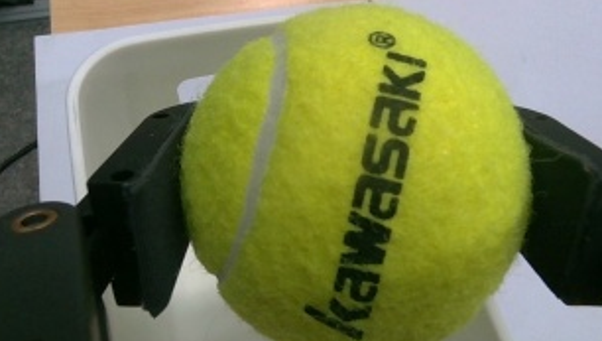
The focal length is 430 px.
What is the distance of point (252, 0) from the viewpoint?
0.987ft

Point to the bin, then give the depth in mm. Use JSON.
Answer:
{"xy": [97, 101], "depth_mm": 132}

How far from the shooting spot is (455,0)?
0.947 ft

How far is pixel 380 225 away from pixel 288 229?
15mm

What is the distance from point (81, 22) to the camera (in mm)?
280

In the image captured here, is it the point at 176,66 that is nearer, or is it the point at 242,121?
the point at 242,121

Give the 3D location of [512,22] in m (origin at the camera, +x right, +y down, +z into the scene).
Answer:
(0.144, -0.101, 0.284)

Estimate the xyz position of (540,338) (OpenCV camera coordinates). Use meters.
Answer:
(0.110, 0.077, 0.191)

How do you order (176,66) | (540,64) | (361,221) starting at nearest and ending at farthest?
(361,221) → (176,66) → (540,64)

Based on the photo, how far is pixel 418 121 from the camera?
0.223 feet

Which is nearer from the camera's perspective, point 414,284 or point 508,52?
point 414,284

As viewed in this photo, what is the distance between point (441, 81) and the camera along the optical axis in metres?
0.07

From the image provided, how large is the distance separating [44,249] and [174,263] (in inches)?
1.09

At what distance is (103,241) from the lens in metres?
0.08

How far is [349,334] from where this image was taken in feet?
0.25

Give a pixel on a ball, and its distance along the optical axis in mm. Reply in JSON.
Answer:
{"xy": [357, 178], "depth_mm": 68}

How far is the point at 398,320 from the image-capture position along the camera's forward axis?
7.4 centimetres

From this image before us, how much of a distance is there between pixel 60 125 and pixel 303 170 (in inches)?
7.98

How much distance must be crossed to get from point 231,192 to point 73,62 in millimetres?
214
